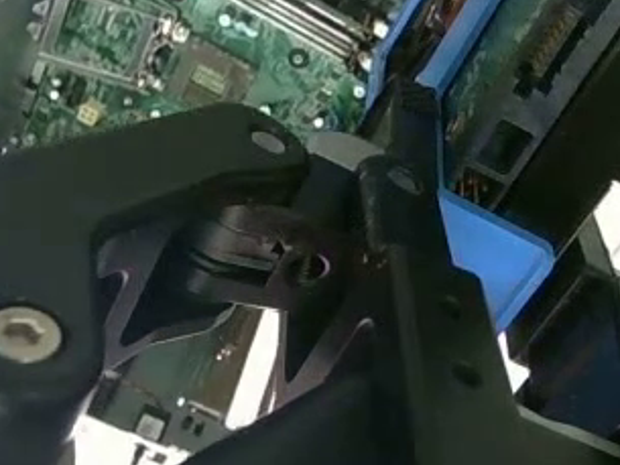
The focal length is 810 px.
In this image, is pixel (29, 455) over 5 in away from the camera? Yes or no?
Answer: No.
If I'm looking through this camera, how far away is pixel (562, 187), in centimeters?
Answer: It's about 12 cm away.
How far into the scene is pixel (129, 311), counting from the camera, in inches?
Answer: It's 4 in away.
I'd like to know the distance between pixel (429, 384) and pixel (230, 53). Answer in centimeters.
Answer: approx 41 cm
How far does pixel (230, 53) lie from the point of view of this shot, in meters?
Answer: It's roughly 0.46 m from the lens.
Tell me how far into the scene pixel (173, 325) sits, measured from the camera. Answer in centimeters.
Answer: The camera is 11 cm from pixel (173, 325).
